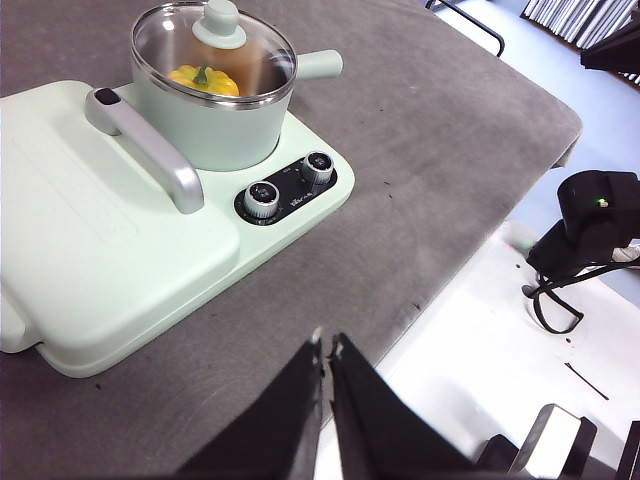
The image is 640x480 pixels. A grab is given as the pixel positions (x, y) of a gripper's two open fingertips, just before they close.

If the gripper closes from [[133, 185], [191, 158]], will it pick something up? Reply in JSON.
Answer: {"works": true}

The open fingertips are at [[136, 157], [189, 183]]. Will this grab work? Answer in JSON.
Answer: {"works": false, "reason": "too_narrow"}

